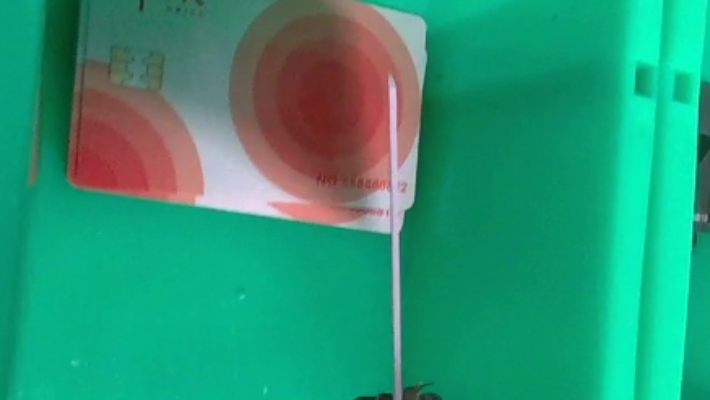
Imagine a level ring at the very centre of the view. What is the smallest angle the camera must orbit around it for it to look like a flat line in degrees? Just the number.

61

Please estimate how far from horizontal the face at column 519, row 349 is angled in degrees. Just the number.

88

